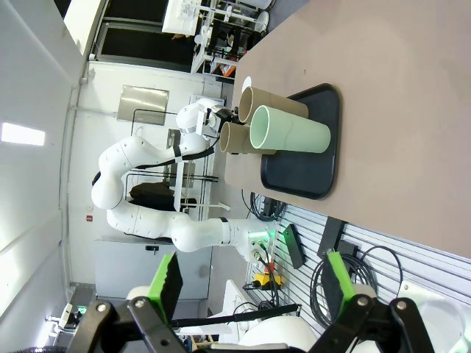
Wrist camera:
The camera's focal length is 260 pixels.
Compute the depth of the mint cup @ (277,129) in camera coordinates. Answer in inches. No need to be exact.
19in
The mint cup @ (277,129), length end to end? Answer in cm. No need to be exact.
17cm
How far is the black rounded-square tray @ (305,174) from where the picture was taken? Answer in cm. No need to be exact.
63cm
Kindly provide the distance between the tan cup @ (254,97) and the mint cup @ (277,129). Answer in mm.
121mm
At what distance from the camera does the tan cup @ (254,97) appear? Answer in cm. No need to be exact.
56cm
